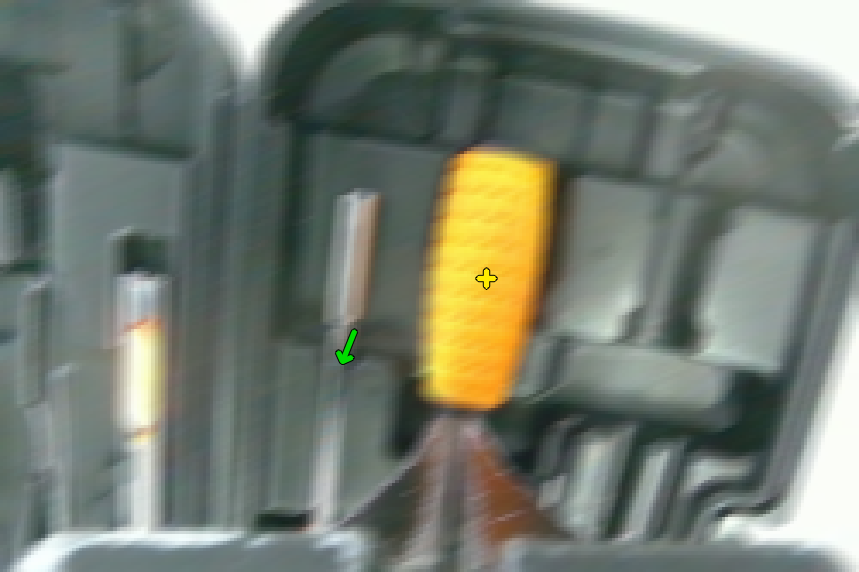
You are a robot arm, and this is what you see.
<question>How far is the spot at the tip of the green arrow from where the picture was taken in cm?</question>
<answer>17.6 cm</answer>
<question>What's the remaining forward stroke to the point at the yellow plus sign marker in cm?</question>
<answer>2.9 cm</answer>
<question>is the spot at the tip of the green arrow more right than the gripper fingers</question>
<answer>no</answer>
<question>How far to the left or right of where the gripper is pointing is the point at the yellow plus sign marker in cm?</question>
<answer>0.4 cm to the right</answer>
